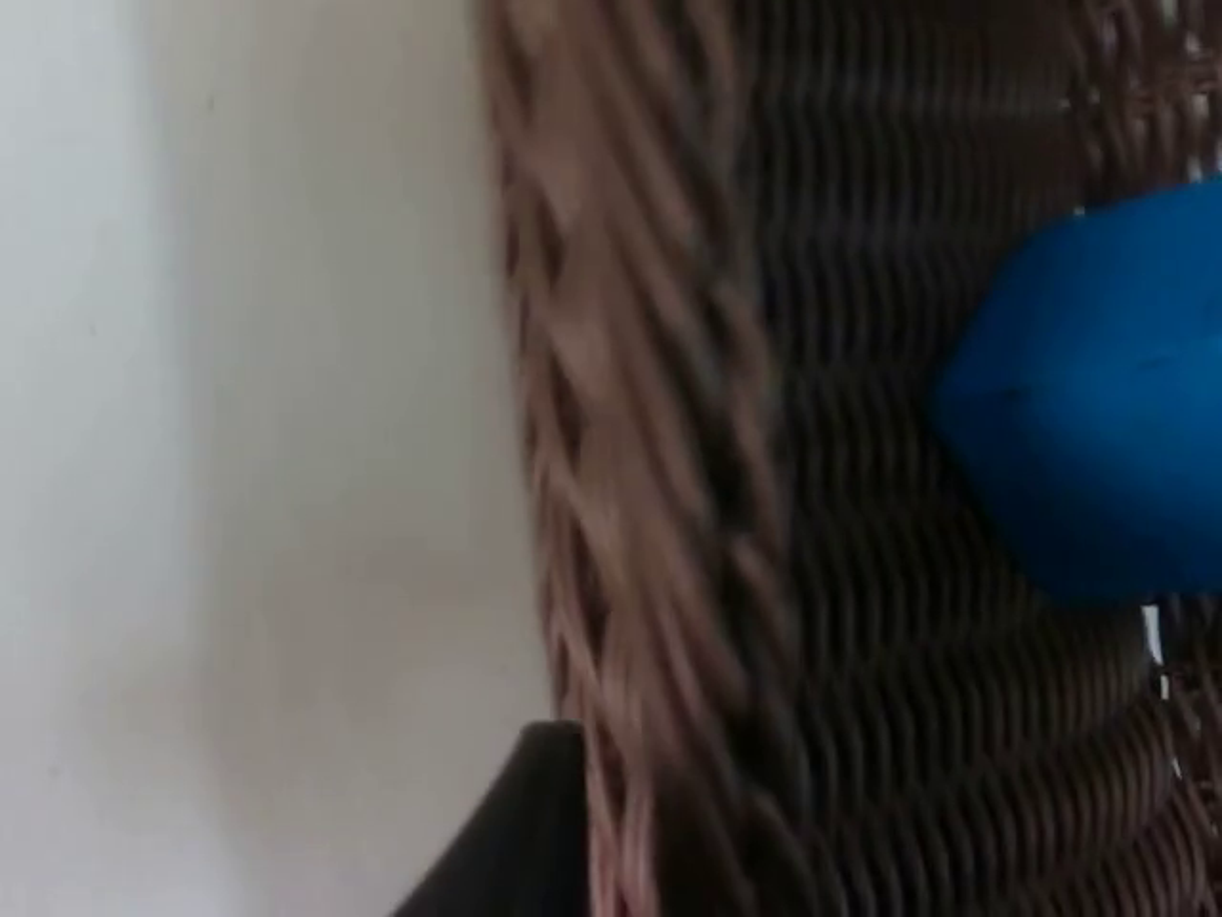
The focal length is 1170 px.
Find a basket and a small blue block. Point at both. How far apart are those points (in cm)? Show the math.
Basket: at (770, 199), depth ≈ 19.0 cm
Small blue block: at (1079, 390), depth ≈ 18.4 cm
Offset across the image ≈ 5.7 cm
Depth offset = 19.0 − 18.4 = 0.6 cm
Distance = √(offset across the image² + depth offset²) = √(5.7² + 0.6²) = 5.7 cm
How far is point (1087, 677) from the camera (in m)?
0.23
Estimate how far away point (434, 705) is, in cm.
16.6
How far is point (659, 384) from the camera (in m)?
0.12
